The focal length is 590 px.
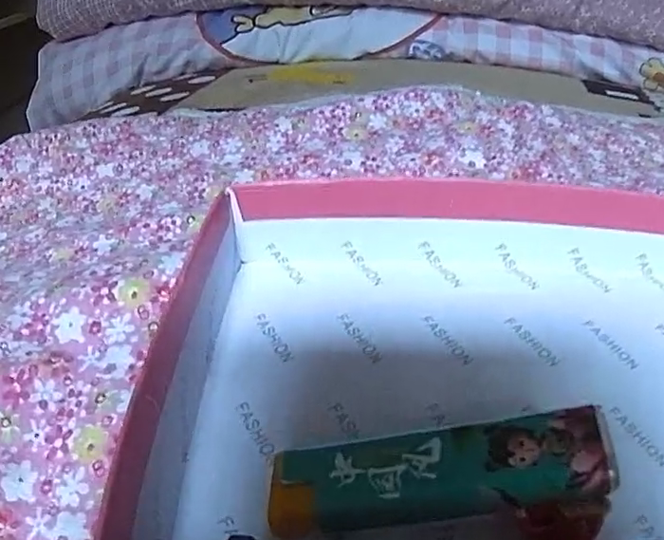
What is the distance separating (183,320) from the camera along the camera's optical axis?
15.9 cm

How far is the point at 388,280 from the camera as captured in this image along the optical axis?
0.197 metres

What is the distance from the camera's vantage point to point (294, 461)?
133mm

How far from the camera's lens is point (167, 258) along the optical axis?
218 mm

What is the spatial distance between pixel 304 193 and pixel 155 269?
65 mm

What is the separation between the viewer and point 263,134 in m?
0.341

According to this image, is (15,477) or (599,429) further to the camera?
(15,477)

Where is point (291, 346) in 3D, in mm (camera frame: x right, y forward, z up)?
(-12, 177, -23)

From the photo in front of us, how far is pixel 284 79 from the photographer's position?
0.578 metres

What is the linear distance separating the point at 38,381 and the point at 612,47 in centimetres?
65.5

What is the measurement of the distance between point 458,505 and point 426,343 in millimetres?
65

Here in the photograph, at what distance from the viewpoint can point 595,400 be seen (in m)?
0.153

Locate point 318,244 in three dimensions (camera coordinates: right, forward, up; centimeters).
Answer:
(-0.5, 20.4, 0.9)

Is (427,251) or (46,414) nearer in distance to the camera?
(46,414)

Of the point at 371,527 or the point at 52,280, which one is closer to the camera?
the point at 371,527

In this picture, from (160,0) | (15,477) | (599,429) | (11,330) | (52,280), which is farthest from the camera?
(160,0)

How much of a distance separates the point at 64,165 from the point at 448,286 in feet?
0.927

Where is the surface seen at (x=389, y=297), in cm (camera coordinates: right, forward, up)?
(1.9, 19.0, -0.9)

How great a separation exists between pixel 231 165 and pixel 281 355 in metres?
0.180

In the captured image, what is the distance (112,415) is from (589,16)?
62.7cm

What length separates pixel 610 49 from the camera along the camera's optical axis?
0.590 m

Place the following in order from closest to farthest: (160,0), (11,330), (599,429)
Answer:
1. (599,429)
2. (11,330)
3. (160,0)

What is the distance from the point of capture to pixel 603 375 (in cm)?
16.0
